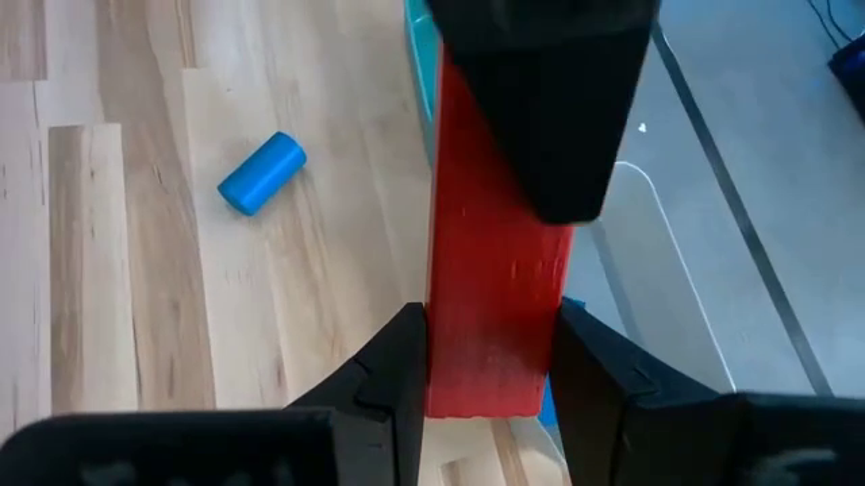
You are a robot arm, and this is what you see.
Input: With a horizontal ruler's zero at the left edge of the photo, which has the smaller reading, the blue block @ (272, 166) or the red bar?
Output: The blue block
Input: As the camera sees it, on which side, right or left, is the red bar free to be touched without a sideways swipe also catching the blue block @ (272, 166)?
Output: Right
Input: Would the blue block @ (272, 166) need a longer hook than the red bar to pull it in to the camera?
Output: Yes
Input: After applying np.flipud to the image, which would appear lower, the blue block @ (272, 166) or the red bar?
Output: The blue block
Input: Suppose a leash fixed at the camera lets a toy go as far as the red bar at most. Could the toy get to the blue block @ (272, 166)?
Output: No
